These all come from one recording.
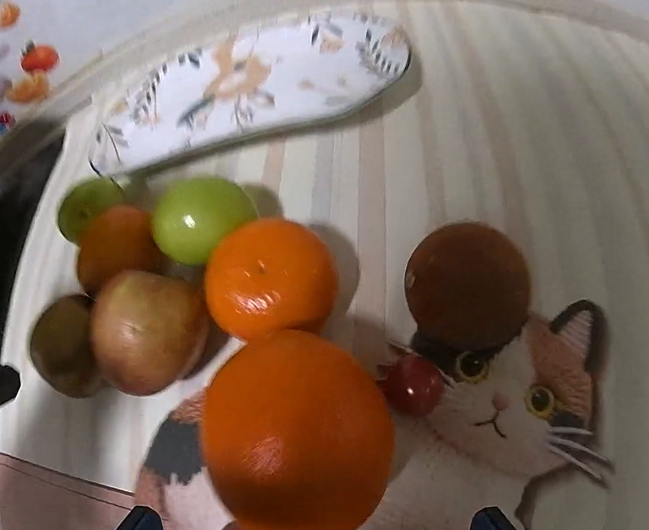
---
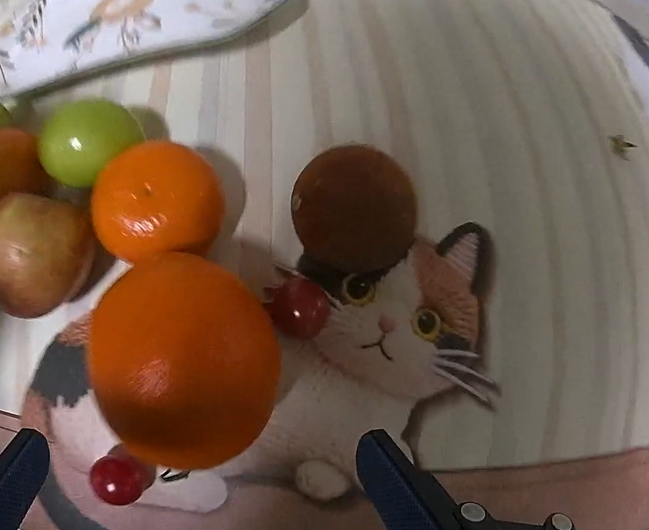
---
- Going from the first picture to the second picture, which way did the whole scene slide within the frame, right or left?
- left
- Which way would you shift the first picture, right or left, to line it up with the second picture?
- left
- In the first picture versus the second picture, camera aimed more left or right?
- left
